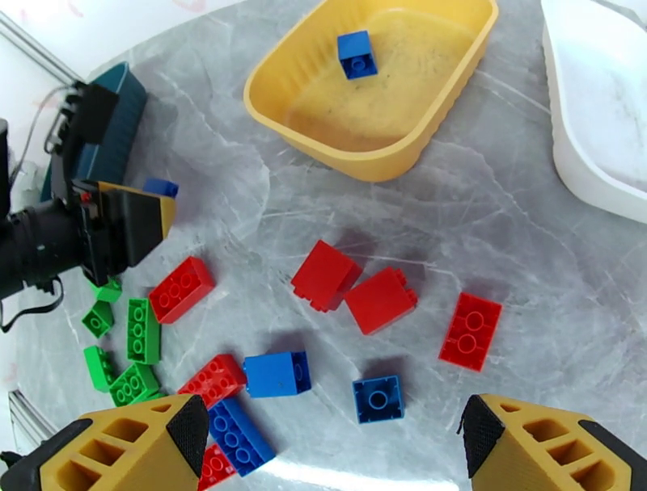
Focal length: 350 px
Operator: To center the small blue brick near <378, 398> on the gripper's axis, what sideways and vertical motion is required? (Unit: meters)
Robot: 0.031 m right, 0.111 m down
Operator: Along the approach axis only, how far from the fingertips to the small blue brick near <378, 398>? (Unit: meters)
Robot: 0.091 m
